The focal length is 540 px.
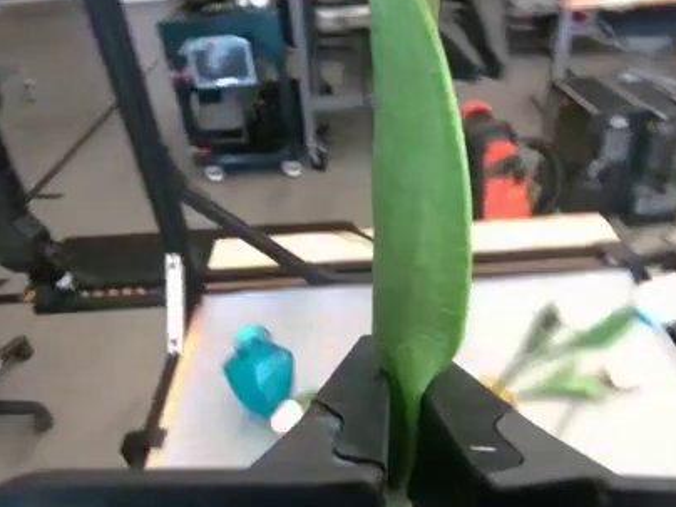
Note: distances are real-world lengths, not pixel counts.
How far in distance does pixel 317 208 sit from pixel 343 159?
521 millimetres

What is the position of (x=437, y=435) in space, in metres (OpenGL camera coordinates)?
(0.014, -0.025, -0.074)

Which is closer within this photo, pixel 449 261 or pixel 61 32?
pixel 449 261

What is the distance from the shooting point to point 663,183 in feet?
7.651

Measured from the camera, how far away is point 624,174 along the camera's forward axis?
232.9cm

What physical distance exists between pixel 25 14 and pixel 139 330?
4.637 meters

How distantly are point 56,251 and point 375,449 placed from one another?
3.076ft

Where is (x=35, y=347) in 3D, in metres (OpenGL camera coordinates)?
(-1.154, -0.359, -2.072)

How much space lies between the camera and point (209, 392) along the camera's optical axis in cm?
75.2

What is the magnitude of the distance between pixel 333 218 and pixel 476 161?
83.6cm

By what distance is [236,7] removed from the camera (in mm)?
2558

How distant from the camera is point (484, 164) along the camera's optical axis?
200.1cm

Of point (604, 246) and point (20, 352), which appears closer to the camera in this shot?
point (604, 246)

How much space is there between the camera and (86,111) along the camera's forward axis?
160.56 inches

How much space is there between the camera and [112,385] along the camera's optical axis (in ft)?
6.165

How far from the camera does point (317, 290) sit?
2.903 ft

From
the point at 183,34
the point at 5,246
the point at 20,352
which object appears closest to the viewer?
the point at 5,246
